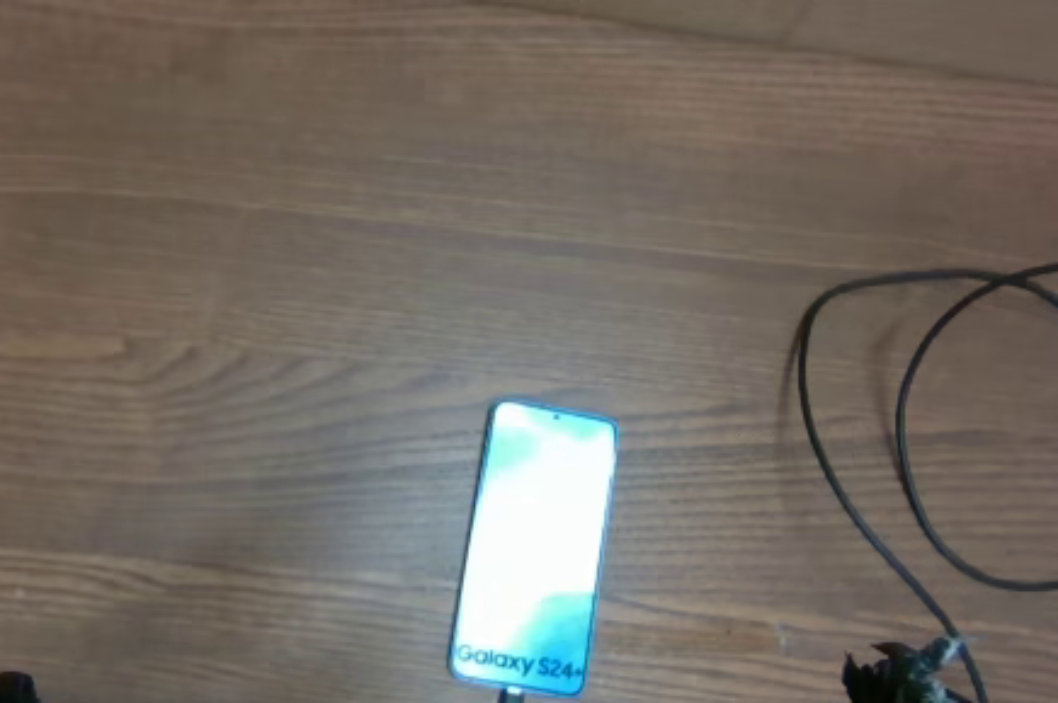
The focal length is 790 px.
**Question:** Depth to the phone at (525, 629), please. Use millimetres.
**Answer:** 433 millimetres

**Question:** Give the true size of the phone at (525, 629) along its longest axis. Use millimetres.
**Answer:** 157 millimetres

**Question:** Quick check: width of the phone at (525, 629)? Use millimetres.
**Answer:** 76 millimetres

